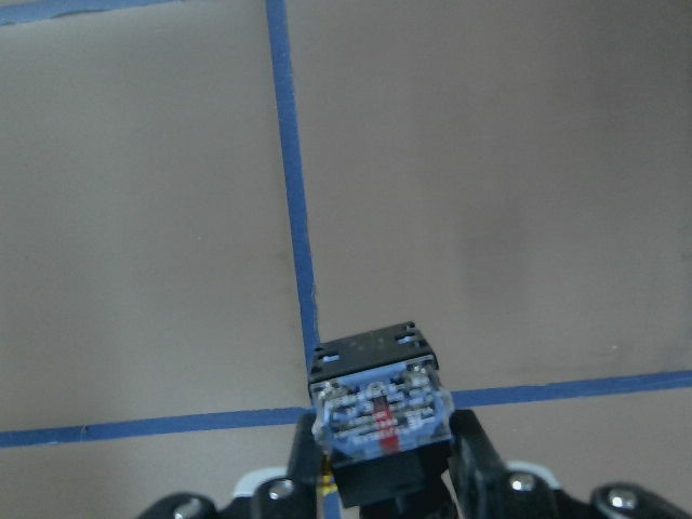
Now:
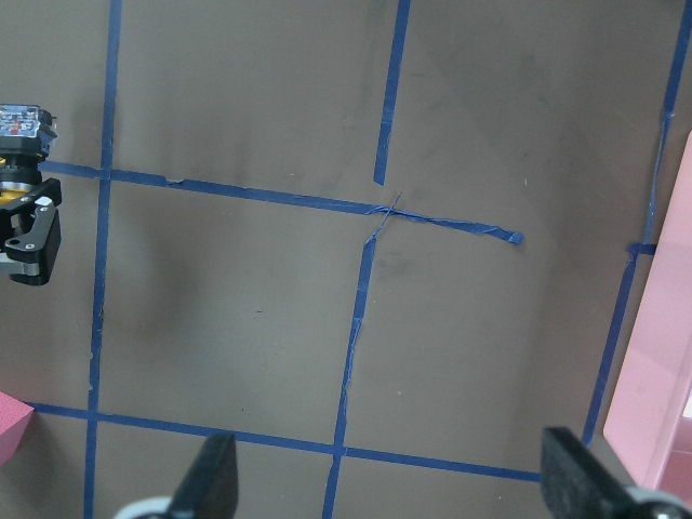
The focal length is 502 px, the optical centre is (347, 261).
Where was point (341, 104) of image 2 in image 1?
[674, 222]
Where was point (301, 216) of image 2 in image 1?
[639, 407]
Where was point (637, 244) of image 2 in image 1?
out of view
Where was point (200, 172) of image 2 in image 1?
[467, 376]
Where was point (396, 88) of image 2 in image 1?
out of view
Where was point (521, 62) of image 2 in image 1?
out of view
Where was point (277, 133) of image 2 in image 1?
[579, 290]
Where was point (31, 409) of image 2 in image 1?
out of view
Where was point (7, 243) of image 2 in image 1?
moved
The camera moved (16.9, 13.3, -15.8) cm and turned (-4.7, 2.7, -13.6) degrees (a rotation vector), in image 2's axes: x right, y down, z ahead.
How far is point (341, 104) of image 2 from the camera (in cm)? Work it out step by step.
In image 1: (674, 222)
Lens distortion: small
Without the rotation = (674, 222) rotated by (4.7, -2.7, 13.6) degrees = (647, 256)
Disparity in x = 647 - 341 = 306 px
Pixels from centre = 647 - 347 = 300 px
Depth = (focal length × move right - pixels from centre × move ahead) / disparity = (502 × 16.9 - 300 × (-15.8)) / 306 = (8483.8 - (-4740)) / 306 = 13223.8 / 306 = 43.2 cm
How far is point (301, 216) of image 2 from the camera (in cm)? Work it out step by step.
In image 1: (639, 407)
Lens distortion: small
Without the rotation = (639, 407) rotated by (4.7, -2.7, 13.6) degrees = (566, 419)
Disparity in x = 566 - 301 = 265 px
Pixels from centre = 566 - 347 = 219 px
Depth = (focal length × move right - pixels from centre × move ahead) / disparity = (502 × 16.9 - 219 × (-15.8)) / 265 = (8483.8 - (-3460.2)) / 265 = 11944 / 265 = 45.1 cm
